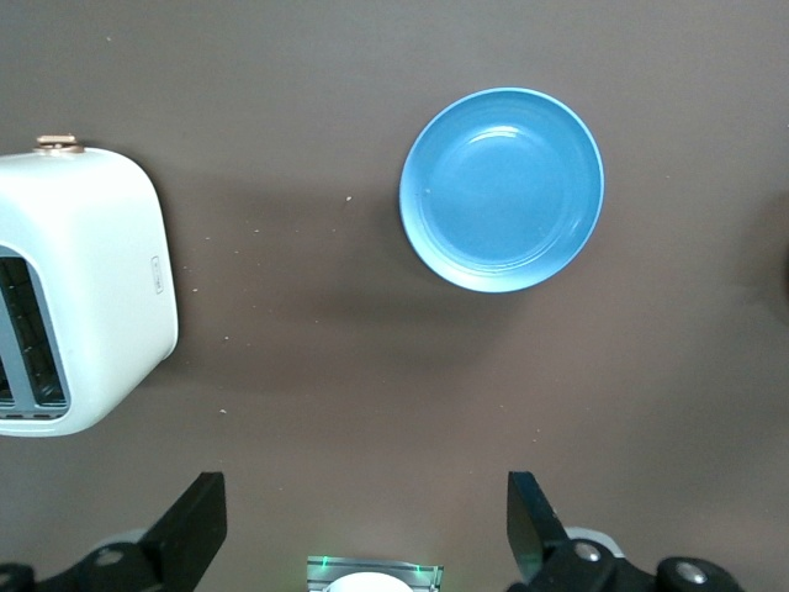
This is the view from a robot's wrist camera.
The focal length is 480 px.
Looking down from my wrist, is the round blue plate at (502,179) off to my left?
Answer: no
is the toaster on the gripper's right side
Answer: no
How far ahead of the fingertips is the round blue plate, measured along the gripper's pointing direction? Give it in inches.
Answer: The forward offset of the round blue plate from the gripper's fingertips along the gripper's pointing direction is 12.9 inches.
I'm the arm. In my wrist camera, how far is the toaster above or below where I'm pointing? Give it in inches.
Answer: Viewed through the wrist-mounted camera, the toaster is displaced vertically from the gripper's boresight by 1.3 inches up.
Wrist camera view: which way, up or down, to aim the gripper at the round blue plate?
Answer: For pointing at the round blue plate, the required shift in the wrist image is up.
